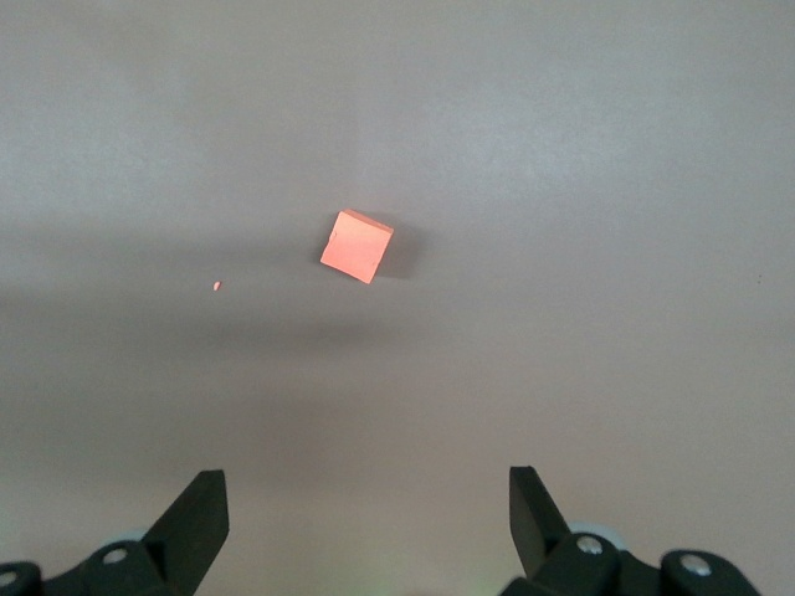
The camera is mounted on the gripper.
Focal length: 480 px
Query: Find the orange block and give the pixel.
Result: (x=357, y=246)
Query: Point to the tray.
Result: No tray visible
